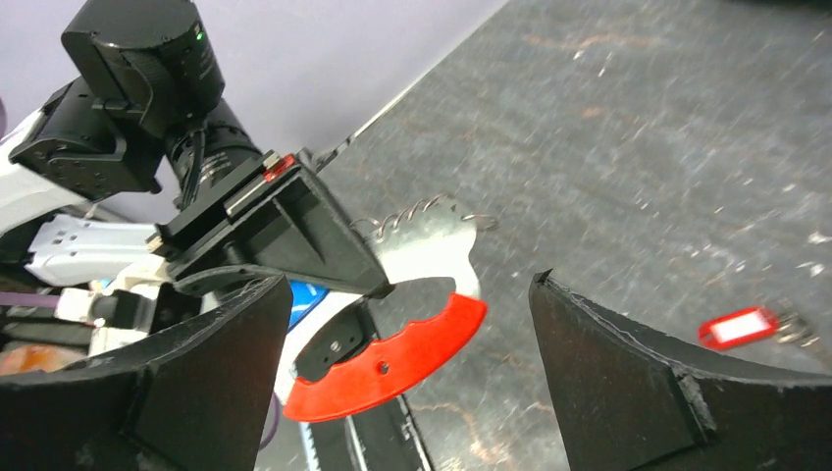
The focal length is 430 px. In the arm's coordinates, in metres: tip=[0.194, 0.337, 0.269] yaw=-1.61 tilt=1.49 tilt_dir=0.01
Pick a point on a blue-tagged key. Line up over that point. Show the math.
Blue-tagged key: pixel (310, 293)
Spot straight below the gripper: (579, 412)
Error right in the picture ≈ -0.090 m
Error up in the picture ≈ 0.035 m
Picture right, in the arm's axes = (cos(yaw), sin(yaw)) = (cos(-1.61), sin(-1.61)) = (-0.039, -0.999)
Picture up, in the arm's axes = (-sin(yaw), cos(yaw)) = (0.999, -0.039)
Move = error right · picture right + error up · picture up = -0.090 · (-0.039, -0.999) + 0.035 · (0.999, -0.039) = (0.038, 0.089) m
Goal = tip + move = (0.194, 0.337) + (0.038, 0.089) = (0.232, 0.426) m
Length of the move = √(0.038² + 0.089²) = 0.097 m
Already lined up (within 0.02 m)? 0.097 ≥ 0.02, so no
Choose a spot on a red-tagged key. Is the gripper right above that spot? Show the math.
Red-tagged key: pixel (747, 326)
Spot straight below the gripper: (579, 412)
Error right in the picture ≈ 0.127 m
Error up in the picture ≈ 0.043 m
Picture right, in the arm's axes = (cos(yaw), sin(yaw)) = (cos(-1.61), sin(-1.61)) = (-0.039, -0.999)
Picture up, in the arm's axes = (-sin(yaw), cos(yaw)) = (0.999, -0.039)
Move = error right · picture right + error up · picture up = 0.127 · (-0.039, -0.999) + 0.043 · (0.999, -0.039) = (0.038, -0.129) m
Goal = tip + move = (0.194, 0.337) + (0.038, -0.129) = (0.232, 0.208) m
Length of the move = √(0.038² + (-0.129)²) = 0.134 m
Lined up (within 0.02 m)? 0.134 ≥ 0.02, so no
